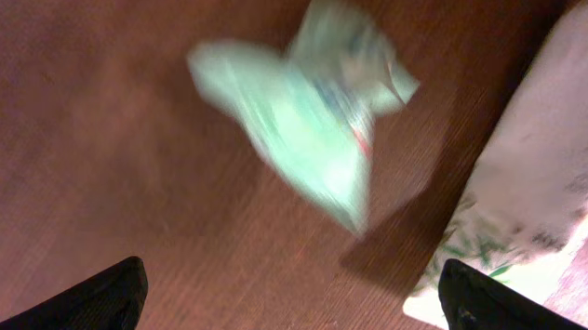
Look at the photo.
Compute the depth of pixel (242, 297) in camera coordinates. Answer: About 19.2 cm
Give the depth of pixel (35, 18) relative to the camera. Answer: About 20.7 cm
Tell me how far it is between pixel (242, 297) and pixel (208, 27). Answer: About 17.8 cm
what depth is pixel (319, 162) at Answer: About 17.8 cm
